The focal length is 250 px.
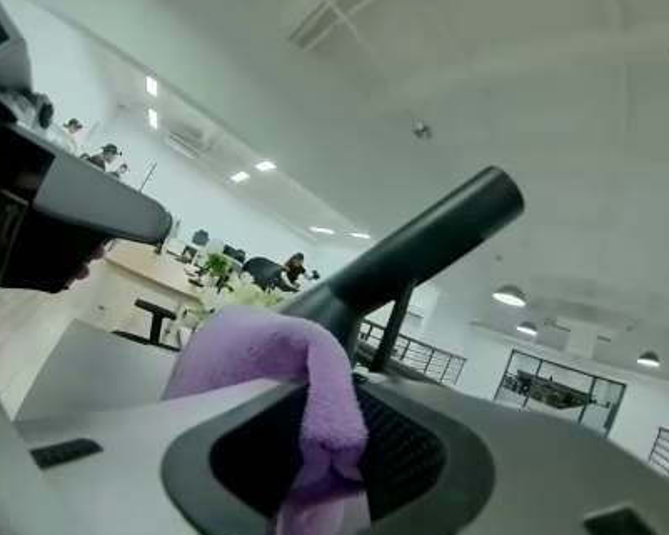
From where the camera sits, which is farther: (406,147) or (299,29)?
(406,147)

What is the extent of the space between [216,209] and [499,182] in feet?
21.797

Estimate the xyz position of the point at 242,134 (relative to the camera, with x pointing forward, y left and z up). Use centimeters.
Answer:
(220.7, 91.5, 131.4)

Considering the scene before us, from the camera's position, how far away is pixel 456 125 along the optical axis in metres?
2.502

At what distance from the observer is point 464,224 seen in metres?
0.158

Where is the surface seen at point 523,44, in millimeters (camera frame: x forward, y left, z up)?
(1312, -1575, 1802)

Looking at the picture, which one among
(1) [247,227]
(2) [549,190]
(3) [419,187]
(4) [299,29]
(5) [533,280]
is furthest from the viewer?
(1) [247,227]

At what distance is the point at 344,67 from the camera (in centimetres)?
238.1

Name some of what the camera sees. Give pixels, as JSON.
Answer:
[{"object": "cloth", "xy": [271, 367]}]

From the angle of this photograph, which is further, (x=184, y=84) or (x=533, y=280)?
(x=533, y=280)

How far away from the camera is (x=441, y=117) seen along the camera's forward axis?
2498 millimetres

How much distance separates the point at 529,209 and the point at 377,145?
7.654ft

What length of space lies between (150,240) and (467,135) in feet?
10.906

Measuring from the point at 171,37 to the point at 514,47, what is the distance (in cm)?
307.3

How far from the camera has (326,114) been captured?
8.406ft

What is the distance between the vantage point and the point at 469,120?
2350mm

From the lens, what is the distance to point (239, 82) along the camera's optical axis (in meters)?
1.997

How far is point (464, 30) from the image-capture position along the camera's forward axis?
57.96 inches
